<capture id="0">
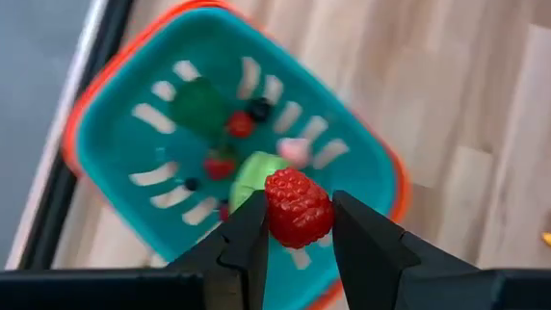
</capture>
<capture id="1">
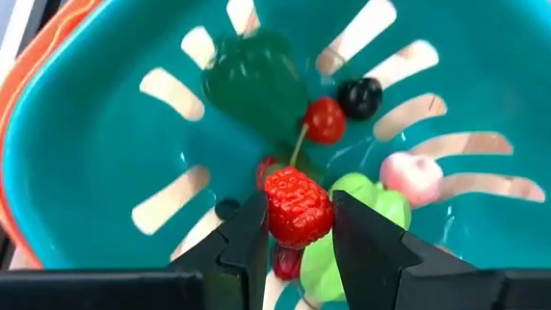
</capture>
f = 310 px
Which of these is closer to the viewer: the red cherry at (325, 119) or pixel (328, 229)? pixel (328, 229)
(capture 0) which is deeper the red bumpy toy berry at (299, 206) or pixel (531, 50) pixel (531, 50)
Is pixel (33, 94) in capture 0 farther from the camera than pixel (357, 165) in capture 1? yep
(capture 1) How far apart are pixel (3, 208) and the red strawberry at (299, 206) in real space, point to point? 9.1 centimeters
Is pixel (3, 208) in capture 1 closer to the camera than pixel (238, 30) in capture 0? yep
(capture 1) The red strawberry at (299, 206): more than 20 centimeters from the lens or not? nope
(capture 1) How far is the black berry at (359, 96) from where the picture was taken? 16.8 centimeters
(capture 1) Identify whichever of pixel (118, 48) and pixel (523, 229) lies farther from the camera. pixel (523, 229)
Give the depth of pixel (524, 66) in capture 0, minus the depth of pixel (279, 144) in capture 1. 14.9 centimeters
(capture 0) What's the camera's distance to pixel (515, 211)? 30.9 centimeters
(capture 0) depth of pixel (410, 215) 31.1 centimeters
